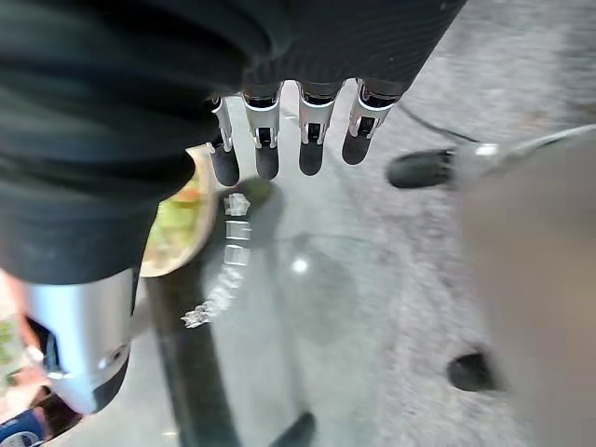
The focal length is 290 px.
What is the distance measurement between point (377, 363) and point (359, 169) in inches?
17.45

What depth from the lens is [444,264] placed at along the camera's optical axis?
60.9 cm

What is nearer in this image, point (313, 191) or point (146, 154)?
point (146, 154)

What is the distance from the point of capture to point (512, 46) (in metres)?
0.546

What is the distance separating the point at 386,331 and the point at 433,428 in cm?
23.2

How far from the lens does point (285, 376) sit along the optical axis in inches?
30.44

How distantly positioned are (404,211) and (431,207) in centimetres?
5.2

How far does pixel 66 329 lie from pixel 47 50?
0.078m

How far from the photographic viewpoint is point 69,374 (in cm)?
10.0

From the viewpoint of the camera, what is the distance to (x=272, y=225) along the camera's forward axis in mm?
748

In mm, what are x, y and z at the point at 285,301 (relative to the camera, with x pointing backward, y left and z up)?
(-754, -5, -161)

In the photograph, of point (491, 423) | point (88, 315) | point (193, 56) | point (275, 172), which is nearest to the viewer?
point (193, 56)

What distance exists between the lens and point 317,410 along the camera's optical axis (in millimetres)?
749

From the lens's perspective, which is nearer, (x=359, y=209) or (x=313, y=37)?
(x=313, y=37)

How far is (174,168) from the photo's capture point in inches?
2.42

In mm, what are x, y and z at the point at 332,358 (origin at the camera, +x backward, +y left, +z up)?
(-720, -121, -291)

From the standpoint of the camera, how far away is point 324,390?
0.736m

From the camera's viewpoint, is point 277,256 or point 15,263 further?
point 277,256

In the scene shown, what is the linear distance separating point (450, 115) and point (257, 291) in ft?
1.934

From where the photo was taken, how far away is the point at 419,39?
0.067 meters

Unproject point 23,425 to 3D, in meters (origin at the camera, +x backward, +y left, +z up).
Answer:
(-0.444, 0.395, -0.284)

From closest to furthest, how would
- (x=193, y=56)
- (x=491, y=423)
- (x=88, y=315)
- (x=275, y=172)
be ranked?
1. (x=193, y=56)
2. (x=88, y=315)
3. (x=275, y=172)
4. (x=491, y=423)

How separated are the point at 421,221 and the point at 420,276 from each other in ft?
0.383
